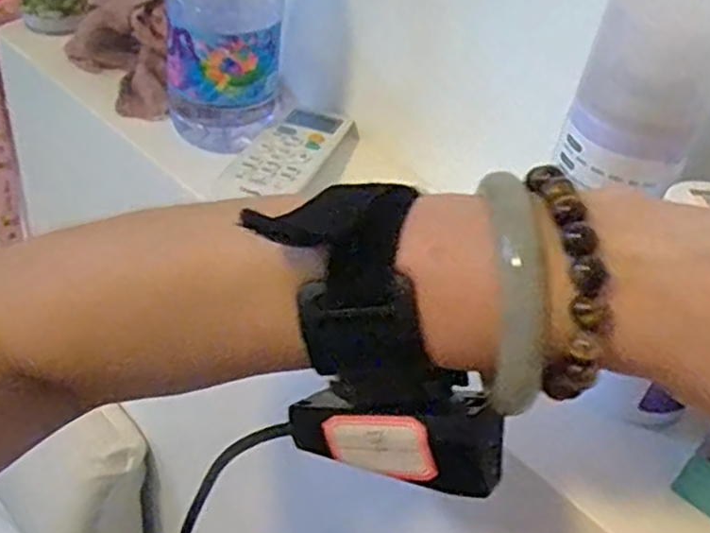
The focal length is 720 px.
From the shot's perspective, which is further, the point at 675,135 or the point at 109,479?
the point at 109,479

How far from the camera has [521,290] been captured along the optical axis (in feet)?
0.643

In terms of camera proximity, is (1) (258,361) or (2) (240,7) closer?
(1) (258,361)

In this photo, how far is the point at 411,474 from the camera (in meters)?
0.242

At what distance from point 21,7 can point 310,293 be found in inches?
18.70

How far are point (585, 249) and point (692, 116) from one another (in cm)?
13.0

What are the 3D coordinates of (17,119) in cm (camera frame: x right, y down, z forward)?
(-28.4, -12.4, 58.5)

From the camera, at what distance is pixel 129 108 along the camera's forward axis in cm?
47.4

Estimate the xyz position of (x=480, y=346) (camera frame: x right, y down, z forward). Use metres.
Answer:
(0.034, 0.022, 0.202)

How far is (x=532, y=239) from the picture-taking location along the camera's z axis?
0.199m

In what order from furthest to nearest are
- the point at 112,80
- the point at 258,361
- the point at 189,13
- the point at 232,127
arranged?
the point at 112,80, the point at 232,127, the point at 189,13, the point at 258,361

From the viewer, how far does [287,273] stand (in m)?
0.214

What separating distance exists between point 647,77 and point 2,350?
0.850 ft

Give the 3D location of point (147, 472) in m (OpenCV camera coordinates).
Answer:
(-0.191, 0.187, 0.664)

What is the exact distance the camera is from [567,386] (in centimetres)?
20.6

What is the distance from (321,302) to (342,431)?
2.20 inches

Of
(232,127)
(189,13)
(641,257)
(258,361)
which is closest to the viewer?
(641,257)

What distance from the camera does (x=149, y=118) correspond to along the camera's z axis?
1.569 feet

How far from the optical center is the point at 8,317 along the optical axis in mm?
233

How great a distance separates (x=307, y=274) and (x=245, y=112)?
0.874ft

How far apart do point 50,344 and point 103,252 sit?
3.4 cm

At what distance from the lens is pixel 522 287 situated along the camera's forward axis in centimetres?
19.6

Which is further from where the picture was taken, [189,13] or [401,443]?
[189,13]
